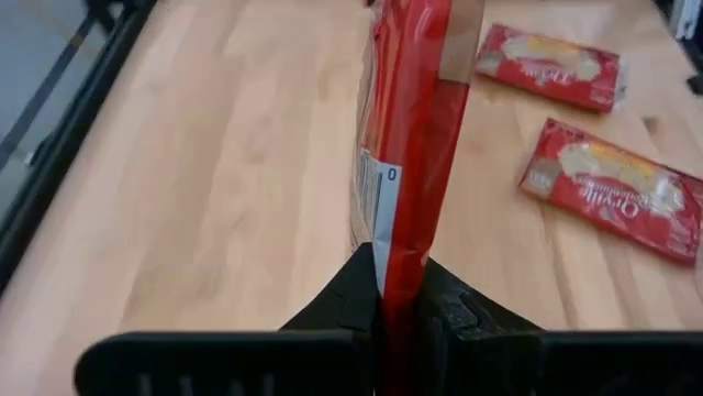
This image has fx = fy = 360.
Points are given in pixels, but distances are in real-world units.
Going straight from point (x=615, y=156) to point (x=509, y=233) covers 14 cm.
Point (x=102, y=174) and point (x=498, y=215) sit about 40 cm from each other.
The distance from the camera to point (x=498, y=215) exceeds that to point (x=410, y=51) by 27 cm.
